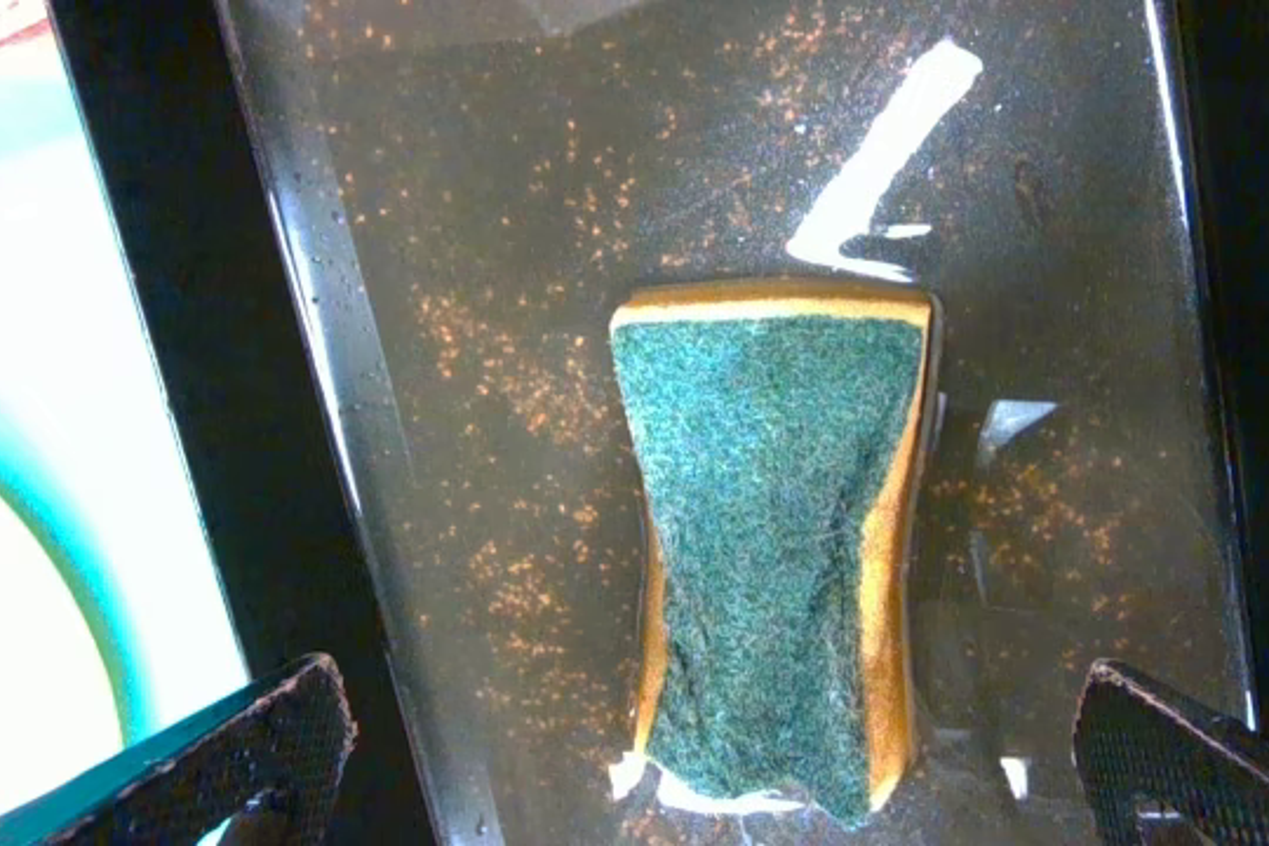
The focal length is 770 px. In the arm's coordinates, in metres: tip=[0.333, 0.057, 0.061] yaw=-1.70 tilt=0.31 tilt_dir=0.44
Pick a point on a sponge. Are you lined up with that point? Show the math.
Sponge: at (771, 553)
Spot straight below the gripper: (742, 592)
Error right in the image ~ 0.005 m
Error up in the image ~ 0.007 m
Image right, in the arm's axes = (cos(yaw), sin(yaw)) = (cos(-1.70), sin(-1.70)) = (-0.129, -0.992)
Image up, in the arm's axes = (-sin(yaw), cos(yaw)) = (0.992, -0.129)
Move = error right * image right + error up * image up = 0.005 * (-0.129, -0.992) + 0.007 * (0.992, -0.129) = (0.006, -0.006) m
New position = tip + move = (0.333, 0.057) + (0.006, -0.006) = (0.339, 0.051) m
Length of the move = sqrt(0.006**2 + (-0.006)**2) = 0.008 m
Lined up (within 0.02 m)? 0.008 < 0.02, so yes
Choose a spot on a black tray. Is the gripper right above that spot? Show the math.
Black tray: at (1244, 353)
Spot straight below the gripper: (742, 592)
Error right in the image ~ 0.083 m
Error up in the image ~ 0.040 m
Image right, in the arm's axes = (cos(yaw), sin(yaw)) = (cos(-1.70), sin(-1.70)) = (-0.129, -0.992)
Image up, in the arm's axes = (-sin(yaw), cos(yaw)) = (0.992, -0.129)
Move = error right * image right + error up * image up = 0.083 * (-0.129, -0.992) + 0.040 * (0.992, -0.129) = (0.029, -0.087) m
New position = tip + move = (0.333, 0.057) + (0.029, -0.087) = (0.362, -0.030) m
Length of the move = sqrt(0.029**2 + (-0.087)**2) = 0.092 m
Lined up (within 0.02 m)? 0.092 >= 0.02, so no
